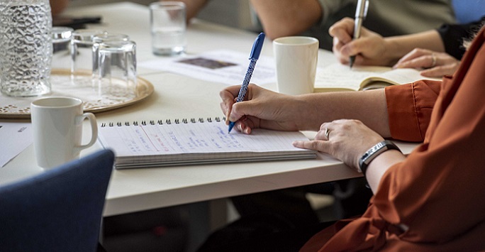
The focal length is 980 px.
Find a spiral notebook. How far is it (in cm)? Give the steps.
Location: (196, 143)
Opposite edges: (101, 141), (315, 152)
Span in pixels = √((315 - 101)² + (152 - 141)²) = 214 px
True span ≈ 29.1 cm
Depth = focal length · true span / span in pixels = 980 · 29.1 / 214 = 133.3 cm
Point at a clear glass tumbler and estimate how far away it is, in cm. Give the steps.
Location: (117, 69)
Opposite edges: (117, 99), (118, 40)
Span in pixels = √((118 - 117)² + (99 - 40)²) = 59 px
True span ≈ 9.8 cm
Depth = focal length · true span / span in pixels = 980 · 9.8 / 59 = 162.8 cm
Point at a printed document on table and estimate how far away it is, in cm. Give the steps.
Location: (216, 67)
Opposite edges: (138, 64), (274, 69)
Span in pixels = √((274 - 138)² + (69 - 64)²) = 136 px
True span ≈ 25.5 cm
Depth = focal length · true span / span in pixels = 980 · 25.5 / 136 = 183.8 cm
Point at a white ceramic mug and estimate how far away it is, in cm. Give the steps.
Location: (59, 130)
Opposite edges: (53, 167), (64, 97)
Span in pixels = √((64 - 53)² + (167 - 97)²) = 71 px
True span ≈ 9.2 cm
Depth = focal length · true span / span in pixels = 980 · 9.2 / 71 = 127.0 cm
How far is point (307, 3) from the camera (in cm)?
207.4
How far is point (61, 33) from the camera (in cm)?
178.7
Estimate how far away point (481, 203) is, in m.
1.19
